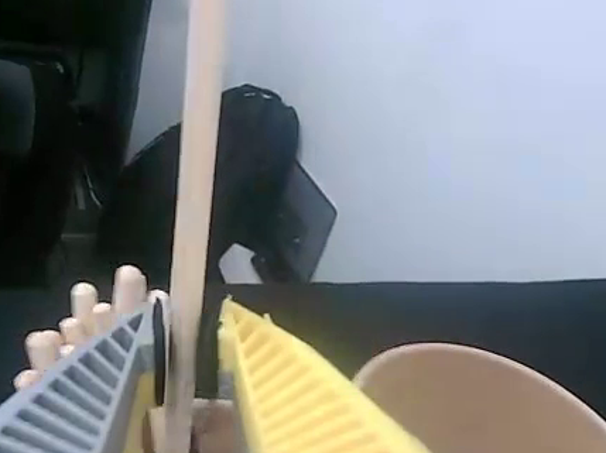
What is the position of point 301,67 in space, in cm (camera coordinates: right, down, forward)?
(-0.2, -22.7, 91.6)

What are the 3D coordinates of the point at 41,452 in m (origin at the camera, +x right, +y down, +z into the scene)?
(-0.035, 0.030, 0.083)

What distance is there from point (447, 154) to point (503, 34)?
0.424ft

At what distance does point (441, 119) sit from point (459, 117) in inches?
0.93

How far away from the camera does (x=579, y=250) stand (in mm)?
577

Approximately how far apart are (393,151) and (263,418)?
2.254ft

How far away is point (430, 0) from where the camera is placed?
0.707 metres

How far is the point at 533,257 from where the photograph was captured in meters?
0.615

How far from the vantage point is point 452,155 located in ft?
2.261

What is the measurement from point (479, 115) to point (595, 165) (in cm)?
13.1

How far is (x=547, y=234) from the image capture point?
0.601 meters

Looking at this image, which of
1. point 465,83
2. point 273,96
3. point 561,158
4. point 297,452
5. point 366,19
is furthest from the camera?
point 273,96

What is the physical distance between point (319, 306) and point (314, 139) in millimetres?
506

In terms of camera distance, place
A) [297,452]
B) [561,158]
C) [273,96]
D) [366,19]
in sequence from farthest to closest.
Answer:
1. [273,96]
2. [366,19]
3. [561,158]
4. [297,452]

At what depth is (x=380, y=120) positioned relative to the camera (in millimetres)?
781

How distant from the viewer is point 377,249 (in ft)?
2.584

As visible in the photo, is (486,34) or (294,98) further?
(294,98)

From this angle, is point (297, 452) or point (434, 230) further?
point (434, 230)

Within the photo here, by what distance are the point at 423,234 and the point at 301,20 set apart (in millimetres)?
379

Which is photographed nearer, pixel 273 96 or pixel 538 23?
pixel 538 23

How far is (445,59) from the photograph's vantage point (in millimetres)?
692

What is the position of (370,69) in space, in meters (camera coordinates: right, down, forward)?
(0.082, -0.191, 0.793)

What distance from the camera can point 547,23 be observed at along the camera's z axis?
0.592 metres
